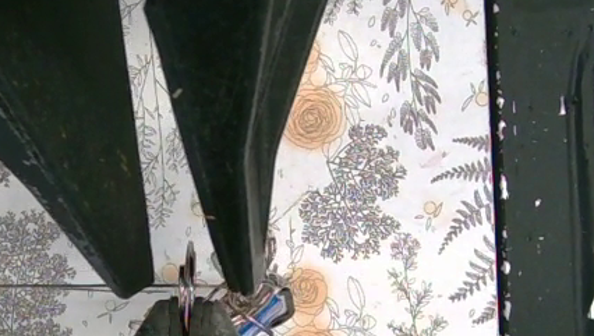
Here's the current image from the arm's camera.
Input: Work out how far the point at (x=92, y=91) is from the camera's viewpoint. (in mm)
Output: around 110 millimetres
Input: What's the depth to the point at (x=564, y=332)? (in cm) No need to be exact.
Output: around 37 centimetres
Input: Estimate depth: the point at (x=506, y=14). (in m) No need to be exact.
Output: around 0.40 metres
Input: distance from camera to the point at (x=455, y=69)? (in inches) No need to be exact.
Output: around 15 inches
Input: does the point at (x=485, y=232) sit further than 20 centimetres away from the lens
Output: yes
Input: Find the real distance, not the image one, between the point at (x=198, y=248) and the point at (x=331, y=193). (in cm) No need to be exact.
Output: around 9 centimetres
